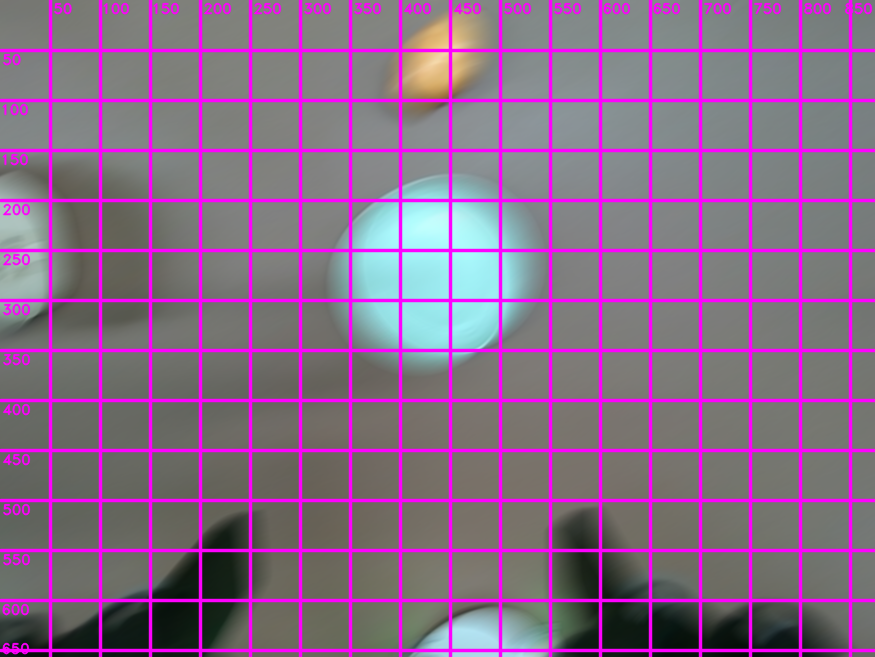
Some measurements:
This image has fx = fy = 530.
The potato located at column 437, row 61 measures 6.5 centimeters across.
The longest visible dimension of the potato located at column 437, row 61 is 9.3 centimeters.
